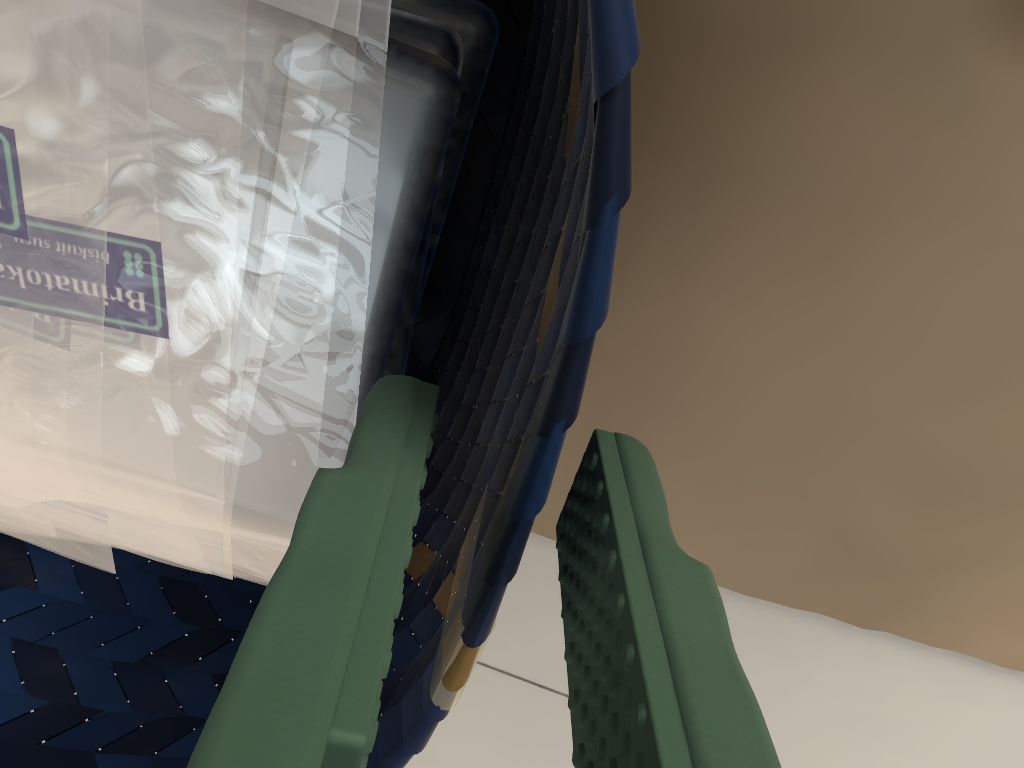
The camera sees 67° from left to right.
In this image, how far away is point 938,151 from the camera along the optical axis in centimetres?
19.0

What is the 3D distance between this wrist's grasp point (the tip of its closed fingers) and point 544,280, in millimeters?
28

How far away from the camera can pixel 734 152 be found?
0.20 meters

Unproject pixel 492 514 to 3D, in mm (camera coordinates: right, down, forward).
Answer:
(-3, 23, 133)

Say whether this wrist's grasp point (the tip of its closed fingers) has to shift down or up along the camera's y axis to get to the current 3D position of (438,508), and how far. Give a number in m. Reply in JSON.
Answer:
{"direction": "down", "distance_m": 0.024}

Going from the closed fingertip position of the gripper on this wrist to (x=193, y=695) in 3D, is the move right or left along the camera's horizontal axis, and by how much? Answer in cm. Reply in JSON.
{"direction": "left", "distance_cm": 7.9}

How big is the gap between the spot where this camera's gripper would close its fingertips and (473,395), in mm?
43

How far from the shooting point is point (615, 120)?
0.07 meters

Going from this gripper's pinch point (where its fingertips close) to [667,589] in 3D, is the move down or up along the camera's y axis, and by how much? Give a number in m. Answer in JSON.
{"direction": "down", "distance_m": 0.018}

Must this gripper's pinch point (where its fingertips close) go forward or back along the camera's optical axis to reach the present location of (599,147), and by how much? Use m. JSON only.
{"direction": "back", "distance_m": 0.071}

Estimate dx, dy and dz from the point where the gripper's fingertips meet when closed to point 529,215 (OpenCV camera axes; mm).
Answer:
(6, -43, 17)

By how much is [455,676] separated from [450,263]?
0.13m

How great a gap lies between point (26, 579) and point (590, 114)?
195 millimetres

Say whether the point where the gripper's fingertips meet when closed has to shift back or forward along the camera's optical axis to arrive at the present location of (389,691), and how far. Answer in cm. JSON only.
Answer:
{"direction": "forward", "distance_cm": 2.0}

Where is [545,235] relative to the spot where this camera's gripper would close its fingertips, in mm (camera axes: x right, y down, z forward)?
(8, -35, 0)

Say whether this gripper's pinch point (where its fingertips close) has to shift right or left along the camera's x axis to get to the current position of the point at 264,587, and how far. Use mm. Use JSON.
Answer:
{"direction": "left", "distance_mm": 69}

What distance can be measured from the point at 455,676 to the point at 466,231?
0.13m

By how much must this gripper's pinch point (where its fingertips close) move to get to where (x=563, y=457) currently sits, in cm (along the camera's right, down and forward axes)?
(1.9, 1.8, 11.4)

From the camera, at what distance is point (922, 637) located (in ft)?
0.94

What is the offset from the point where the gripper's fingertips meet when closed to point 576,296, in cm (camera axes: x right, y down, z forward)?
(0.9, -1.6, -6.4)
